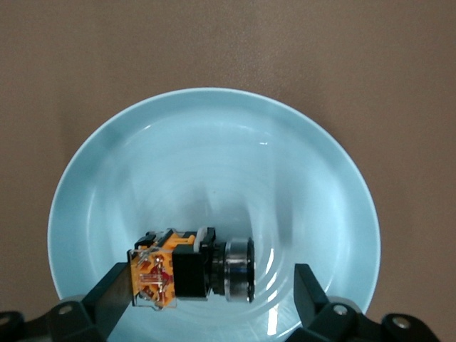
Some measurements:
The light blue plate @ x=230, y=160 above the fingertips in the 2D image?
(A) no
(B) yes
(B) yes
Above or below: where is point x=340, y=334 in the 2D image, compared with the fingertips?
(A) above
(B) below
(B) below
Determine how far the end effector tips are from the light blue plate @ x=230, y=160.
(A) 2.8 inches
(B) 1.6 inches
(A) 2.8 inches
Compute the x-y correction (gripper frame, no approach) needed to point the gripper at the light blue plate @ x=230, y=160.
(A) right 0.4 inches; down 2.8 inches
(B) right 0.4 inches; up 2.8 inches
(B) right 0.4 inches; up 2.8 inches
